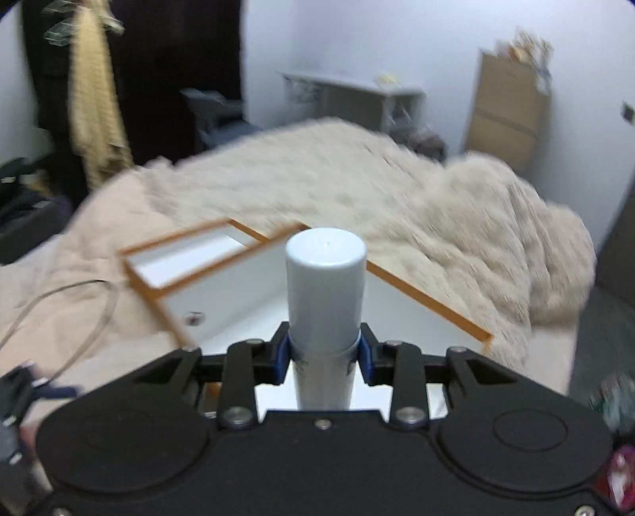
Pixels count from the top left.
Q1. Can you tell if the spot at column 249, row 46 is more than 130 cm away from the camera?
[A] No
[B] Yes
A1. B

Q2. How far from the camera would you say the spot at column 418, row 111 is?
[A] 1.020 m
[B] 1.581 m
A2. B

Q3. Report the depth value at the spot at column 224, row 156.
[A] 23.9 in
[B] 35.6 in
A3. B

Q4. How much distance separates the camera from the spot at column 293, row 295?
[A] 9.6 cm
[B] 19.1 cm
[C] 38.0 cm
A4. A

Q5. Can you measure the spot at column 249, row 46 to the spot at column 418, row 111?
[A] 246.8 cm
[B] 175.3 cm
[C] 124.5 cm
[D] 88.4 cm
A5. C

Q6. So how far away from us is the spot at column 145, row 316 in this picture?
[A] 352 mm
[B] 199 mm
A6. A

